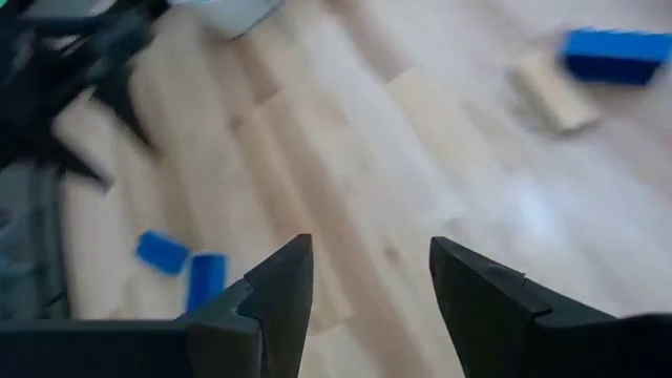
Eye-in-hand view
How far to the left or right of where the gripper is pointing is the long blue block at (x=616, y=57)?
right: 7.2 inches
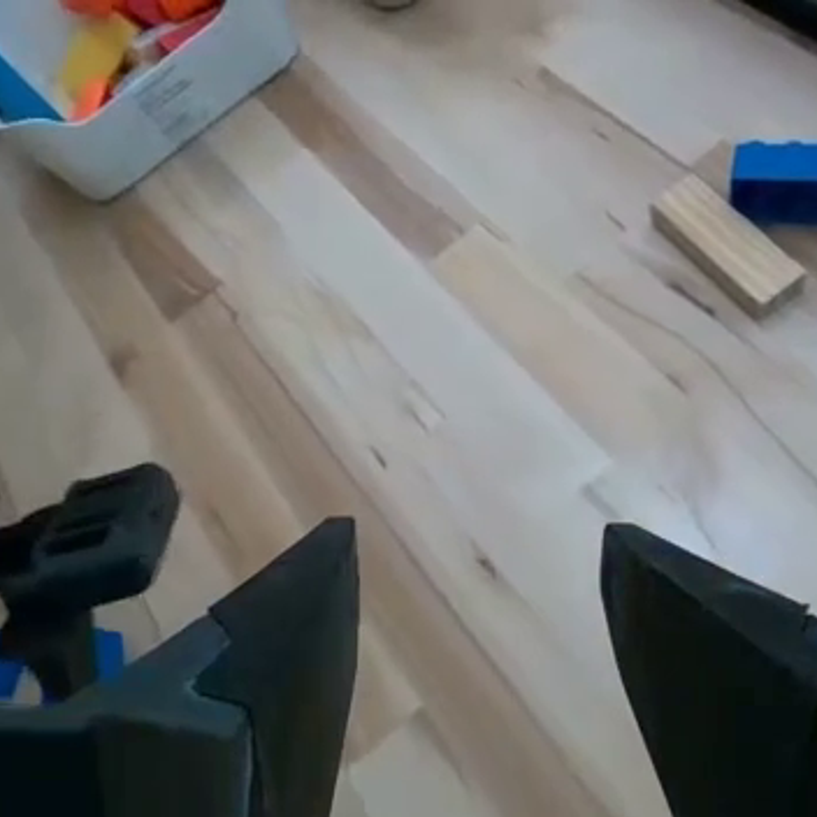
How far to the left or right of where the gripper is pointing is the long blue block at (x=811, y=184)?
right: 6.4 inches
